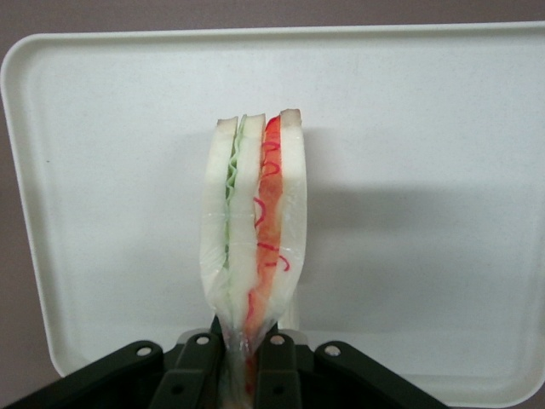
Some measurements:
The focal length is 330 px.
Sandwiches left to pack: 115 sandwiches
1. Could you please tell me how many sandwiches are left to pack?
There are 115 sandwiches left to pack.
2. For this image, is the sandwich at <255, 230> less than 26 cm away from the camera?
yes
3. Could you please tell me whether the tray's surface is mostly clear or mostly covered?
Mostly clear.
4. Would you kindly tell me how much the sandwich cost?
Sorry, the photo can't tell me that.
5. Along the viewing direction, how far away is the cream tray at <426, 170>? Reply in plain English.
The camera is separated from the cream tray at <426, 170> by 22 cm.
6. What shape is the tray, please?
The tray is a rectangle with rounded corners.
